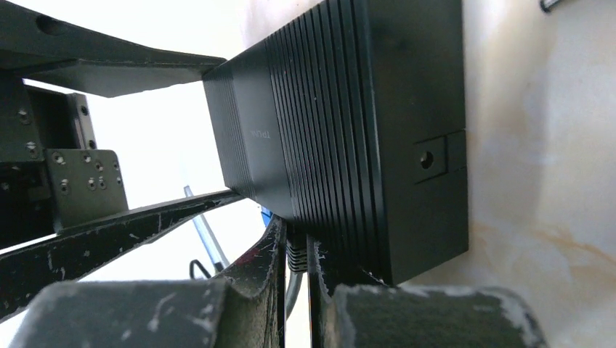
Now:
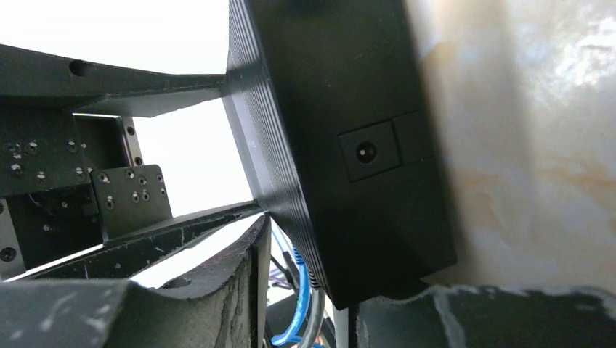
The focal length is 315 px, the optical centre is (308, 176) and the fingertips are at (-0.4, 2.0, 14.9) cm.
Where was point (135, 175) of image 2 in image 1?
[91, 159]
